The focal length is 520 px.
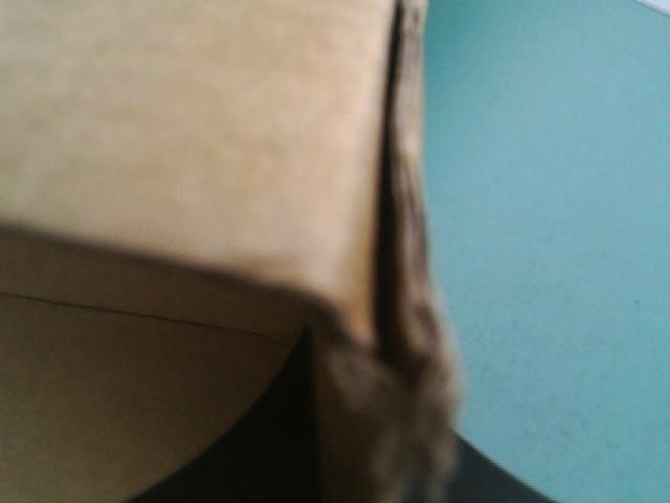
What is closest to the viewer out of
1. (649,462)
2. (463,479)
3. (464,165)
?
(463,479)

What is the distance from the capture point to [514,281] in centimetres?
25.0

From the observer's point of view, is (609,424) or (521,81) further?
(521,81)

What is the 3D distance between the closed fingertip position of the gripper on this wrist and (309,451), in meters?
0.051

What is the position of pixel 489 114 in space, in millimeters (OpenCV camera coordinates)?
(88, -63, 294)

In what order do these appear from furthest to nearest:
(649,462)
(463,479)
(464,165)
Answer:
(464,165) > (649,462) > (463,479)

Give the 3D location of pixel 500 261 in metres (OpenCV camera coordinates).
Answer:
(0.082, 0.017, 0.254)

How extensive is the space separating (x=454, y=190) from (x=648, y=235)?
0.100 m

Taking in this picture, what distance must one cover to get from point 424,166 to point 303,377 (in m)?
0.199

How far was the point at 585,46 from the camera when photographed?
32.3cm

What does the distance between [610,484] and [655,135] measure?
190 millimetres

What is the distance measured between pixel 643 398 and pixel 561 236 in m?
0.081

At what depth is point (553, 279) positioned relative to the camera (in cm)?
25.1

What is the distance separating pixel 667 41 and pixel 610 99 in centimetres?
7.1

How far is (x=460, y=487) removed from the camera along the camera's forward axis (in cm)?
6.2

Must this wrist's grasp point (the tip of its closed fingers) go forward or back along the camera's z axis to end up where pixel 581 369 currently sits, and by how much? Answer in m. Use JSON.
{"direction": "forward", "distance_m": 0.111}

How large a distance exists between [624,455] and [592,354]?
0.042 metres

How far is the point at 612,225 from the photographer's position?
10.52 inches

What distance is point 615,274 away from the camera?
25.5 cm

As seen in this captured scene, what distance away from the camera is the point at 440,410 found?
0.721 ft

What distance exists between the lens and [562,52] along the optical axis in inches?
12.56

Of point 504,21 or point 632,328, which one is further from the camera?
point 504,21

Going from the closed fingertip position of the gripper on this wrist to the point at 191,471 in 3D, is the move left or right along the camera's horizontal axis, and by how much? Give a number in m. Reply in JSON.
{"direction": "left", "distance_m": 0.019}

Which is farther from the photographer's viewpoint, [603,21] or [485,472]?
[603,21]

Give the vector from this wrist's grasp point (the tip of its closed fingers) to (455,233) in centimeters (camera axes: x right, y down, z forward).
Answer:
(6.0, -2.9, 13.7)

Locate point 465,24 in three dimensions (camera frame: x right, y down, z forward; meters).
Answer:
(0.082, -0.126, 0.324)

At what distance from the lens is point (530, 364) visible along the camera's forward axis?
0.765 feet
